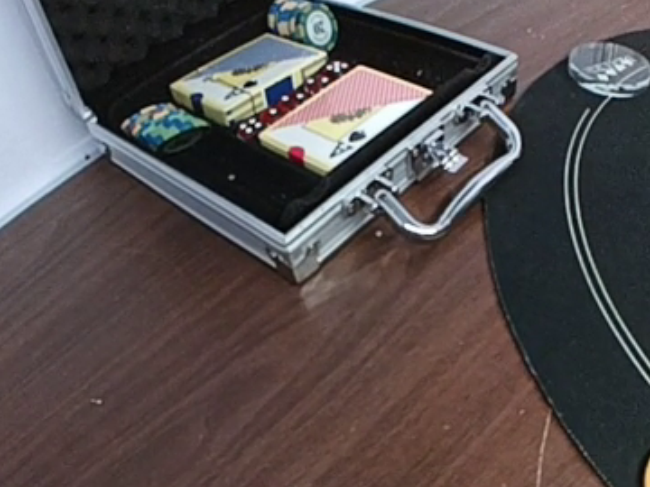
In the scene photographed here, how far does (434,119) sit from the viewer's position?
32.8cm

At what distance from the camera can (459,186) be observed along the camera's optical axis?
335mm

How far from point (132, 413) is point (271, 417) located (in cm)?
6.9

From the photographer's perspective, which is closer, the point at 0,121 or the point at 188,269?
the point at 188,269

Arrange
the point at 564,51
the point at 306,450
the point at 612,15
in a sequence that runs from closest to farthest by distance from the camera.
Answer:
the point at 306,450 → the point at 564,51 → the point at 612,15

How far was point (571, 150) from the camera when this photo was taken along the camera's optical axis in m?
0.340

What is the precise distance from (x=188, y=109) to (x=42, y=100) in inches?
4.40

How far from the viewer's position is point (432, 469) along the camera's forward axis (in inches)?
8.96

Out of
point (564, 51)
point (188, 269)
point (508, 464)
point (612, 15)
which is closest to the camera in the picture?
point (508, 464)

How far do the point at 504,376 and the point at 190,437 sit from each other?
142 millimetres

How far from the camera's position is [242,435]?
0.829 ft

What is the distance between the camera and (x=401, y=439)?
23.9 cm

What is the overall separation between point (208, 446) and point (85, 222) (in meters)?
0.190

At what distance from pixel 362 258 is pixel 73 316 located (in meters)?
0.163

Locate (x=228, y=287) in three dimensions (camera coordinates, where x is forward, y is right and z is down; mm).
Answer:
(314, -50, 23)

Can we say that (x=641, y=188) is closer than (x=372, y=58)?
Yes

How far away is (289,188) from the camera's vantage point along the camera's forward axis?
1.102 feet

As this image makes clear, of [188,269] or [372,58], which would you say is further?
[372,58]

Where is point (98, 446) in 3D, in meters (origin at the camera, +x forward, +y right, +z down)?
(0.260, -0.107, 0.092)

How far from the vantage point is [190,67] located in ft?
1.371

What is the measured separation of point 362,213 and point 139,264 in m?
0.129

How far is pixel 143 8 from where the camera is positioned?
0.393 metres

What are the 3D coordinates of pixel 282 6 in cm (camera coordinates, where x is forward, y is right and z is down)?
(43.8, -3.3, -18.0)
